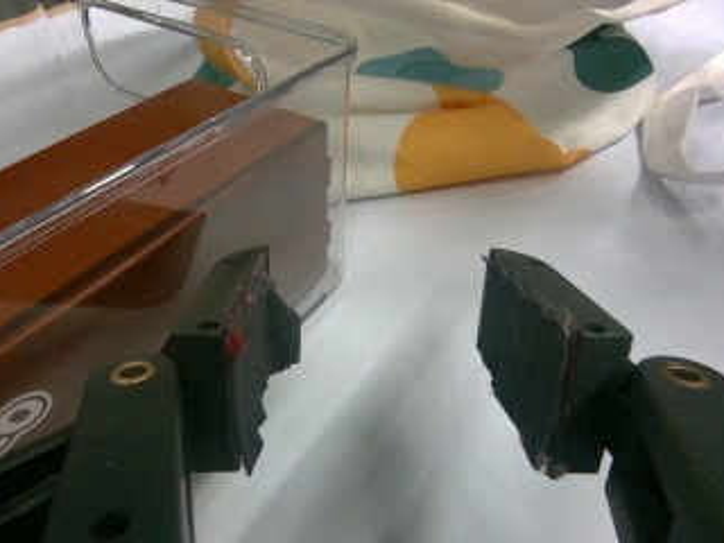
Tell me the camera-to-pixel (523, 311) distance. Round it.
It's 8 cm away.
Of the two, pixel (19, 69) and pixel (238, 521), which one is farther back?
Pixel (19, 69) is farther.
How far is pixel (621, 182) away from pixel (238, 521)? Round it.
Close to 20 cm.
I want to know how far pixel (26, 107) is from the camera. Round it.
Somewhere near 25 cm.
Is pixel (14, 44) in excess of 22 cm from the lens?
yep
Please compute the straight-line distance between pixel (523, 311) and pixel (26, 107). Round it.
They're about 28 cm apart.
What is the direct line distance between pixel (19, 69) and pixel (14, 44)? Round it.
Roughly 4 cm.
